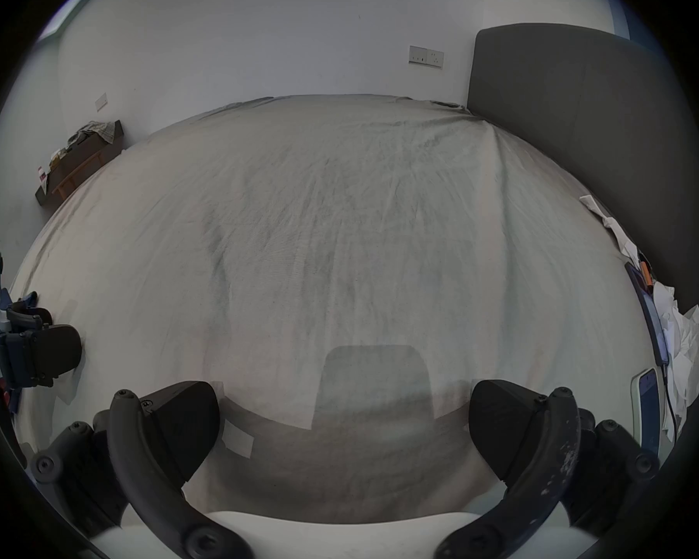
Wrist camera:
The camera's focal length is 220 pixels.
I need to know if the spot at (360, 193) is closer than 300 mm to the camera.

yes

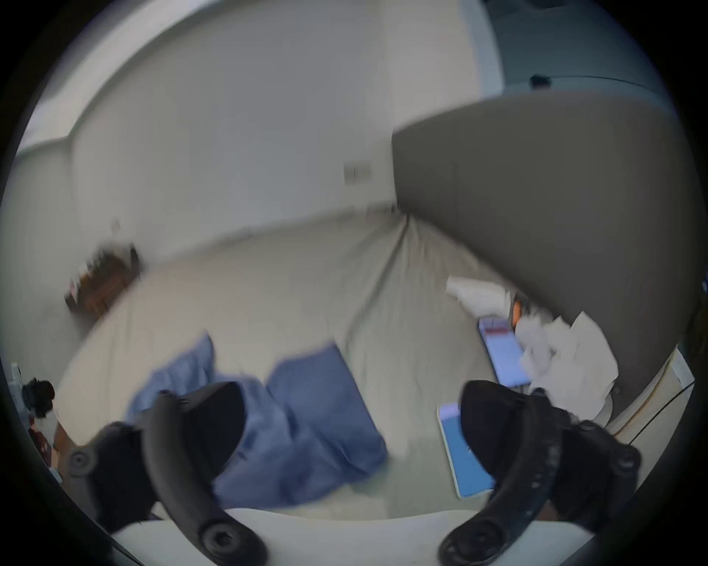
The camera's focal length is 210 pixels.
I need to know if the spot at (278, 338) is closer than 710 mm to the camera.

yes

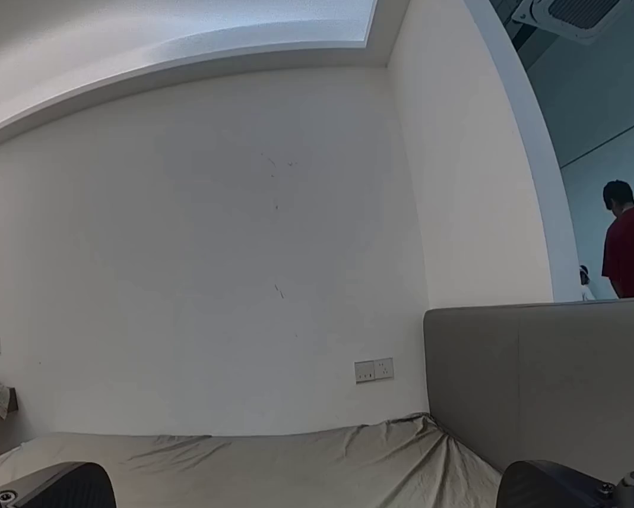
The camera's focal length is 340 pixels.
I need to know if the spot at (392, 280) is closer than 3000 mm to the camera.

yes

